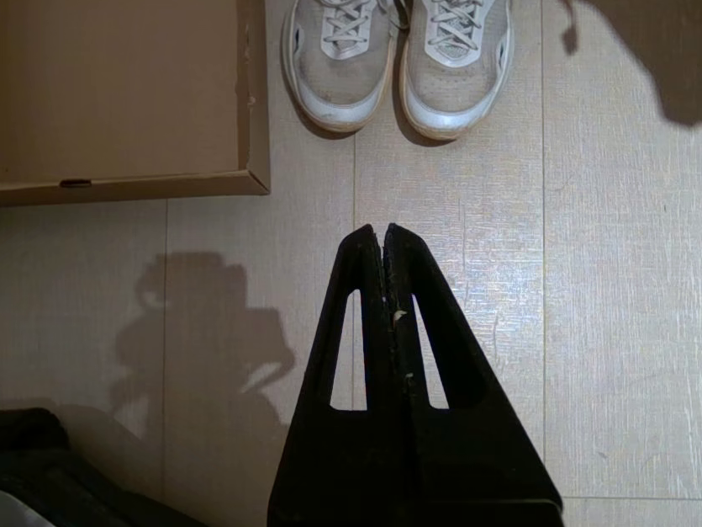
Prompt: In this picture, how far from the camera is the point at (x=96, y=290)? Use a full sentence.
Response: The image puts the point at (x=96, y=290) at a depth of 0.588 m.

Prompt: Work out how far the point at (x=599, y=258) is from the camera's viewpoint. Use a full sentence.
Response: In camera coordinates, the point at (x=599, y=258) has a depth of 0.586 m.

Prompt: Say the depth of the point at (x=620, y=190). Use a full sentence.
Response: From the lens, the point at (x=620, y=190) is about 0.586 m away.

